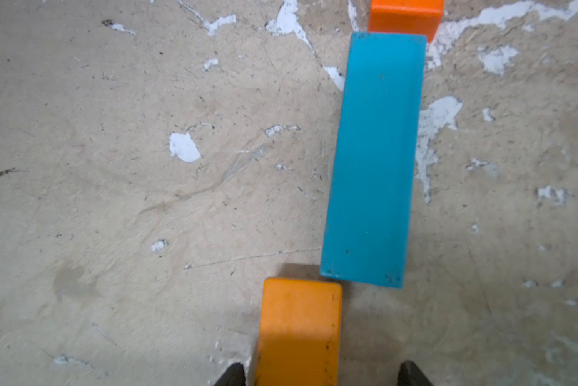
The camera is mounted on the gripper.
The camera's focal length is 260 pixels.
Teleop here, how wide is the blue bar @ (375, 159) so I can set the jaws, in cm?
2.8 centimetres
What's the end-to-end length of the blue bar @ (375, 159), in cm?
8.9 centimetres
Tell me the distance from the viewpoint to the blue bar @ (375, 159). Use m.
0.095 metres
